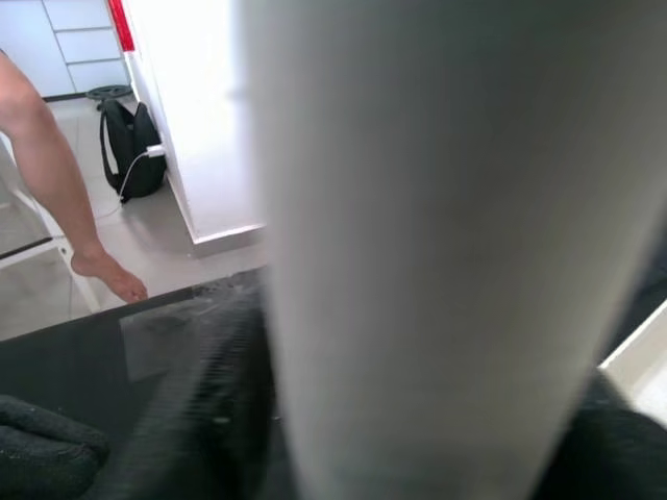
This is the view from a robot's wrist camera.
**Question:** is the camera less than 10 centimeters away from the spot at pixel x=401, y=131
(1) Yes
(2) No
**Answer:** 1

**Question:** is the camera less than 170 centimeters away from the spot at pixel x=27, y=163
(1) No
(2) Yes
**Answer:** 2

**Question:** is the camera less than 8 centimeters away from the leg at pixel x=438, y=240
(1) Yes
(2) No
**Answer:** 1

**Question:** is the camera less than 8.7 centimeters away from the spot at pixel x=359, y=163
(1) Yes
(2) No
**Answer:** 1

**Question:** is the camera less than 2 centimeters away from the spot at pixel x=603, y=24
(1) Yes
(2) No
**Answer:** 2

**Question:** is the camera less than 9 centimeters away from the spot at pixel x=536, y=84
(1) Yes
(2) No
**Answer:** 1

